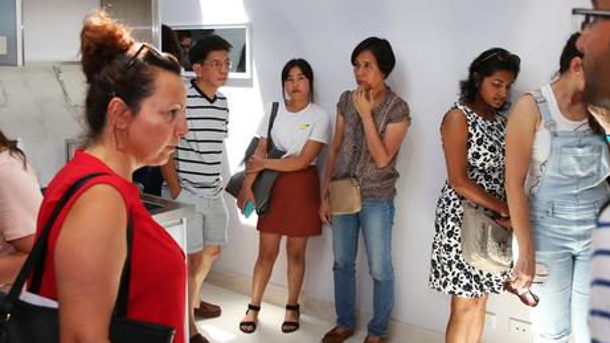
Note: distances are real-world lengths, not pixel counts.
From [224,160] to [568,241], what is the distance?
2565 millimetres

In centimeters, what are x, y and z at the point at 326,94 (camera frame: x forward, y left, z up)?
(379, -12, 43)

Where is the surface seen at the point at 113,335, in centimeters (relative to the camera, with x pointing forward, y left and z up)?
(115, 32, -28)

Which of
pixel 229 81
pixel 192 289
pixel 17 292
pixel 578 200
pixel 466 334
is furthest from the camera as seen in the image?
pixel 229 81

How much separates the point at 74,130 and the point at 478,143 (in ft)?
5.96

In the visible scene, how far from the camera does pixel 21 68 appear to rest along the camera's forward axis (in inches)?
115

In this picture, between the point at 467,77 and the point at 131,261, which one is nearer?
the point at 131,261

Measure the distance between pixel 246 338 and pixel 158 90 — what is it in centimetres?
263

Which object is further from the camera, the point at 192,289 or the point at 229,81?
the point at 229,81

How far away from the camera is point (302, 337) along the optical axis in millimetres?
3749

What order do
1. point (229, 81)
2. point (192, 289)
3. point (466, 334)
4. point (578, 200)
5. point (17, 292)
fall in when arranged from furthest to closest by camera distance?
point (229, 81)
point (192, 289)
point (466, 334)
point (578, 200)
point (17, 292)

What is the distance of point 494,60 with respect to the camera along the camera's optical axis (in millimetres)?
2836

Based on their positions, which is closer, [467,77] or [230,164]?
[467,77]

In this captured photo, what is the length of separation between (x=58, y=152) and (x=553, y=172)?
6.96ft

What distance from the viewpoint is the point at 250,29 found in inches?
162

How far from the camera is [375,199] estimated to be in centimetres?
343

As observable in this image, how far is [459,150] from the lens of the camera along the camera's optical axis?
2819 millimetres

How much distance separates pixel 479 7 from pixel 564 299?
1481 millimetres

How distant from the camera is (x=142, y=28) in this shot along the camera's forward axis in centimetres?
309

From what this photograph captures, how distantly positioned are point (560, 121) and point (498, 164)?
1.86 ft

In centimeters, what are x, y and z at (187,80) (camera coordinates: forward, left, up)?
(394, 69, 53)

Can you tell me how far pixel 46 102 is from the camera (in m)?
3.02

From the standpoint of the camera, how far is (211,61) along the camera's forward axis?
337cm
